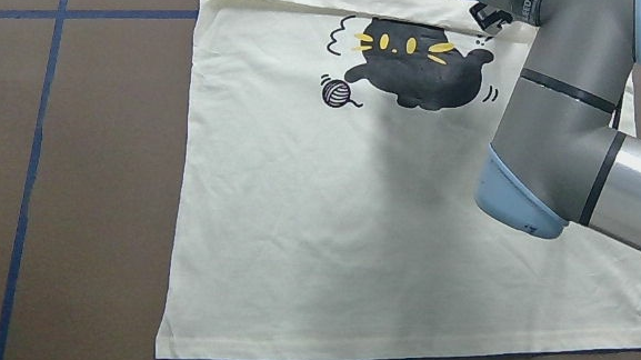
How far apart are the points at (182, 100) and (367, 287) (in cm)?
29.2
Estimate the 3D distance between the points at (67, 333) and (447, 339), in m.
0.374
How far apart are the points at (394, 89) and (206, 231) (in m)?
0.249
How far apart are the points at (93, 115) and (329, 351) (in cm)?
36.7
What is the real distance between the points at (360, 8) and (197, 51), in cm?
19.1
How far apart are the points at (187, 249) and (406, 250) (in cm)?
22.3
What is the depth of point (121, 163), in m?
0.830
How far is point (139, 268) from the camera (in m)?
0.794
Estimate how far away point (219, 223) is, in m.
0.808
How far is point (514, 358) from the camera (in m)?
0.763
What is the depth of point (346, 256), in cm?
79.8
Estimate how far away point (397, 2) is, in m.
0.893
